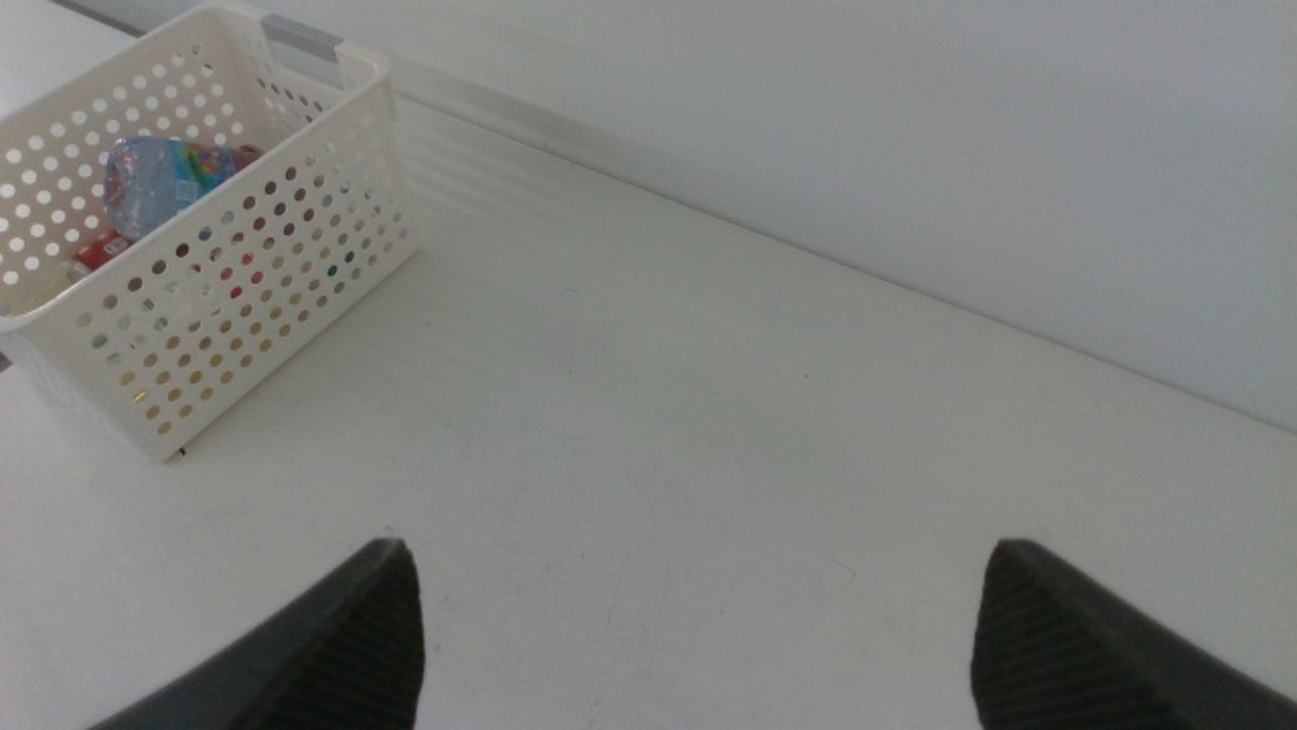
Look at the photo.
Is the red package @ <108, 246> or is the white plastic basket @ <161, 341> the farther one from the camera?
The red package.
